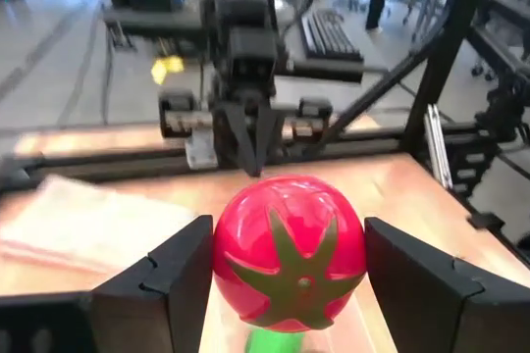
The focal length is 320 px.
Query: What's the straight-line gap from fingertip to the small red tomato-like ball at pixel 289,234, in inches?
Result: 0.7 in
